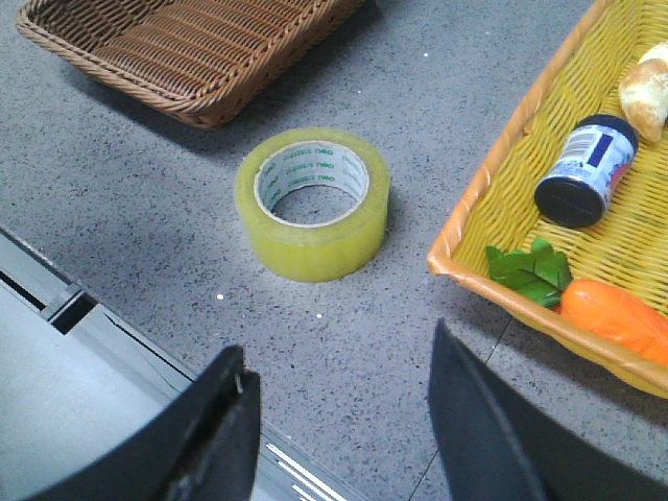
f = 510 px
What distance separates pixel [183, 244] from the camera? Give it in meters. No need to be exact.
0.40 m
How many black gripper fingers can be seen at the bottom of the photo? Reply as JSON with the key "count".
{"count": 2}
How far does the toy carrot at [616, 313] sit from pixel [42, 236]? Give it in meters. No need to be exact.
0.41 m
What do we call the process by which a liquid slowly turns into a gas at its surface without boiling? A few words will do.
It's called evaporation
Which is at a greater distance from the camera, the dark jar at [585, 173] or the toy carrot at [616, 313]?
The dark jar
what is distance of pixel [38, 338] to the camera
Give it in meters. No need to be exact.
1.21 m
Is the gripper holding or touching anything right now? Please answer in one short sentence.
The gripper is not holding anything.
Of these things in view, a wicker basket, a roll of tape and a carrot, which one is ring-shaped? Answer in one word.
Tape
